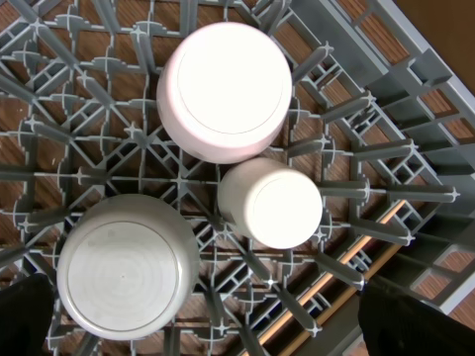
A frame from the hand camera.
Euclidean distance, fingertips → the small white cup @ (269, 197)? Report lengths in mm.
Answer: 137 millimetres, roughly.
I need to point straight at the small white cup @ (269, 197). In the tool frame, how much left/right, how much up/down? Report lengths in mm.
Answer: Go 43 millimetres to the right and 38 millimetres down.
